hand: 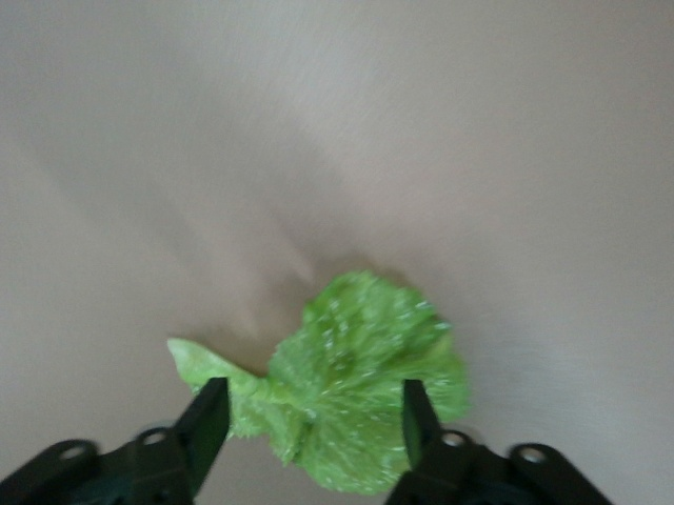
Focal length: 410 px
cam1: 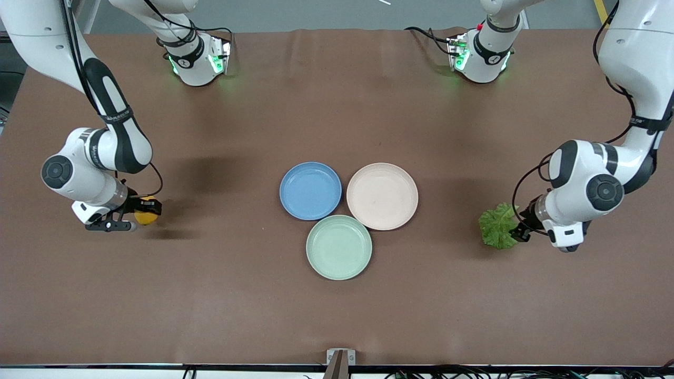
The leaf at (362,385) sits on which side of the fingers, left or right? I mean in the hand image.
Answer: right
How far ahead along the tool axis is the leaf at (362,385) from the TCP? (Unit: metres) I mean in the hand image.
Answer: 0.063 metres
